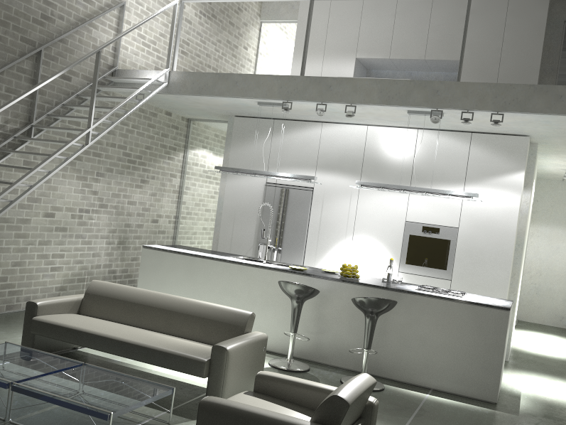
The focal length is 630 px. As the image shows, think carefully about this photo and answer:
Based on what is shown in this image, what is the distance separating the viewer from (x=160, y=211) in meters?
10.3

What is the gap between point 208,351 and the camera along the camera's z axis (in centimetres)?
519

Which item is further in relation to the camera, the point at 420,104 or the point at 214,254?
the point at 214,254

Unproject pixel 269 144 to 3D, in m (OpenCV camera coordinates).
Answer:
(-0.20, -1.01, 9.45)

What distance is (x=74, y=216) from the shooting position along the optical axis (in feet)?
27.3

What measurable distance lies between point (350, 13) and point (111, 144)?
507cm

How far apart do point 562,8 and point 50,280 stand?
9220mm

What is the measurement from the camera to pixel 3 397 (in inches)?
181

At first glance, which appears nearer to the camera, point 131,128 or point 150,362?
point 150,362

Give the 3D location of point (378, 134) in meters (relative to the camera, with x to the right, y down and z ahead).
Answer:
(1.33, -1.08, 8.85)

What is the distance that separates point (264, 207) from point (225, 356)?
4.66 meters

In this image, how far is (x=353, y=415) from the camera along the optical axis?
3.68 m

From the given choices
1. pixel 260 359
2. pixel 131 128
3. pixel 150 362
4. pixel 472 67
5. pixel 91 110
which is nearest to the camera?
pixel 150 362

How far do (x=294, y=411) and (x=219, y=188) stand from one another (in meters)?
6.80

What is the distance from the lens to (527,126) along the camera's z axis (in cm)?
758

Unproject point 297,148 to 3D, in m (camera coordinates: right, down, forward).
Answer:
(0.22, -0.93, 9.29)

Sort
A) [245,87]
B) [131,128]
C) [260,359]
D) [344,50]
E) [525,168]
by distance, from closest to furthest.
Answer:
[260,359] < [245,87] < [525,168] < [131,128] < [344,50]

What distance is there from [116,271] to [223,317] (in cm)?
419

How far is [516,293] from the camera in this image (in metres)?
8.72

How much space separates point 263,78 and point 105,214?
10.0 feet

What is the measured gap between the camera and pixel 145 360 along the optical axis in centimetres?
509

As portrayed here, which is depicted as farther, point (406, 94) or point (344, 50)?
point (344, 50)

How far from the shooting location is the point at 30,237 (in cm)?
764
